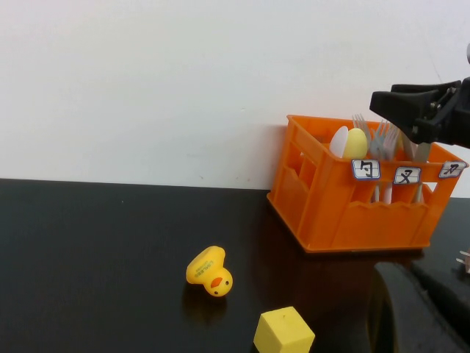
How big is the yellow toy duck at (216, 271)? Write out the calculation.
Physical size ~ 4.6 cm
Edge pixels: (194, 259), (232, 280)
Size in pixels = sqrt((232 - 194)**2 + (280 - 259)**2) = 43 px
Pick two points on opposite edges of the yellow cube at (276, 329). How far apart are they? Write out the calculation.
Physical size ~ 4.9 cm
Edge pixels: (256, 329), (311, 329)
Size in pixels = 311 - 256 = 55 px
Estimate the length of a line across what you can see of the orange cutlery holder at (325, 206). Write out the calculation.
Physical size ~ 23.1 cm
Edge pixels: (276, 172), (441, 214)
Size in pixels = sqrt((441 - 276)**2 + (214 - 172)**2) = 170 px
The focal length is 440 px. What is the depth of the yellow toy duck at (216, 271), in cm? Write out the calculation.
Distance from the camera = focal length * physical size / size in pixels = 440 * 4.6 / 43 = 47.1 cm
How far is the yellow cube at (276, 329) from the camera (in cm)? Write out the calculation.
Distance from the camera = focal length * physical size / size in pixels = 440 * 4.9 / 55 = 39.2 cm
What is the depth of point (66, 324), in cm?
39.4
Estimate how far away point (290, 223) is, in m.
0.604
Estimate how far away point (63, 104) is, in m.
0.557
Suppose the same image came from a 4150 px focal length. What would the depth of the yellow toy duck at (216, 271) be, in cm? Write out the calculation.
Distance from the camera = focal length * physical size / size in pixels = 4150 * 4.6 / 43 = 444.0 cm
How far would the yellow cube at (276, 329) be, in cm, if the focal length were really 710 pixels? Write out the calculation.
Distance from the camera = focal length * physical size / size in pixels = 710 * 4.9 / 55 = 63.3 cm
